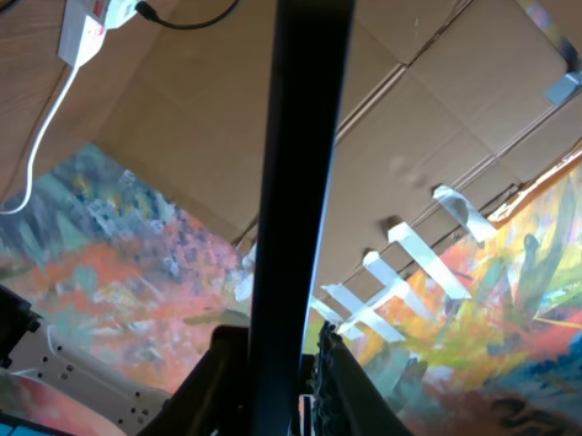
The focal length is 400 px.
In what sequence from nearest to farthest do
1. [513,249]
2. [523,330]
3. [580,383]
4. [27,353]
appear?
[27,353] < [513,249] < [523,330] < [580,383]

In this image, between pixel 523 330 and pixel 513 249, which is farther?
pixel 523 330

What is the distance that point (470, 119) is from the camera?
2.966ft

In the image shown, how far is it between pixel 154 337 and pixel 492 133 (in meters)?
1.150

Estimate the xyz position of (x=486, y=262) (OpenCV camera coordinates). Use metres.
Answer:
(0.516, 0.118, 1.089)

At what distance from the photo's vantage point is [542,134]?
0.909 m

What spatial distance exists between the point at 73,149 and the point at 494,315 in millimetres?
1179

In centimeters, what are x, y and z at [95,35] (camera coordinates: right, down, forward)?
(-22.7, -21.3, 44.7)

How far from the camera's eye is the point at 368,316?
3.996 feet

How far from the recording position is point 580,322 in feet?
3.826

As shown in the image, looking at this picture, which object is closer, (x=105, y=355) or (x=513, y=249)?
(x=513, y=249)

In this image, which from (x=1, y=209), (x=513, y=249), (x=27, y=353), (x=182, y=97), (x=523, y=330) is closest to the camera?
(x=27, y=353)

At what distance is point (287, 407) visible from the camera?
79mm

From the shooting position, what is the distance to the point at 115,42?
0.605m

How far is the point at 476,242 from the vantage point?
106.1 cm

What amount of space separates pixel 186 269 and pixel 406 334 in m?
0.697

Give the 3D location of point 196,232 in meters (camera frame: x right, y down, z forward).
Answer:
(-0.262, 0.041, 1.089)

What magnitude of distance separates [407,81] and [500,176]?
0.324 m

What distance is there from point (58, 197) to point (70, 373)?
0.724 m

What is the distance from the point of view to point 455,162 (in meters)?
0.957

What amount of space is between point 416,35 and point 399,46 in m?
0.038

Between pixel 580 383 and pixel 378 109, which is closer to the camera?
pixel 378 109

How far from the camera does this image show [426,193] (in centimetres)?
100.3
